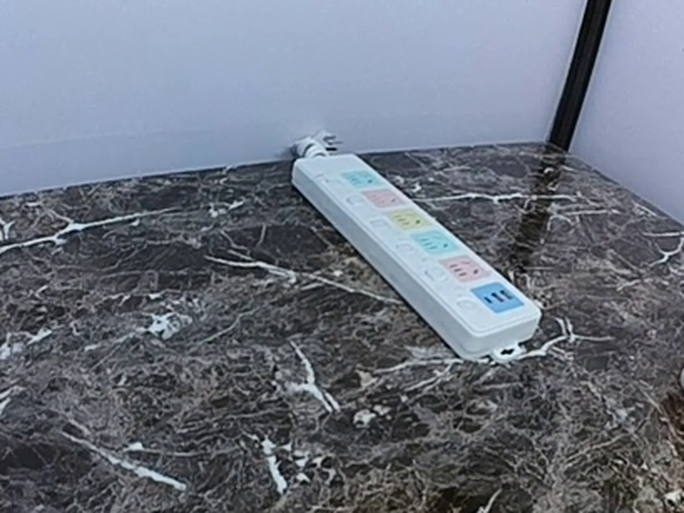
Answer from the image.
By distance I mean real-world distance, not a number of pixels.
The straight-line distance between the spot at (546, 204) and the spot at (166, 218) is 455 millimetres.
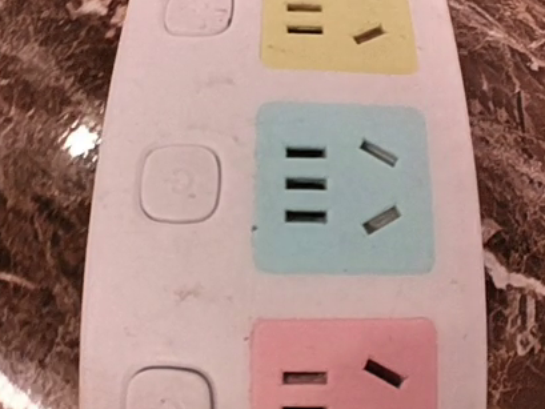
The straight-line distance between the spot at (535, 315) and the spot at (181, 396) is 123 millimetres.
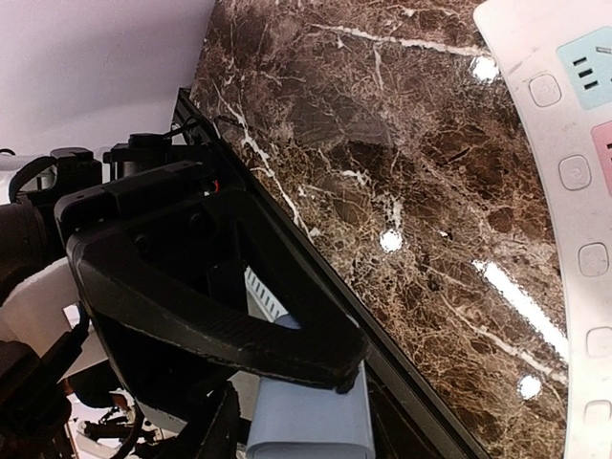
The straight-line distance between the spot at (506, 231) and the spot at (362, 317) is 143 millimetres.
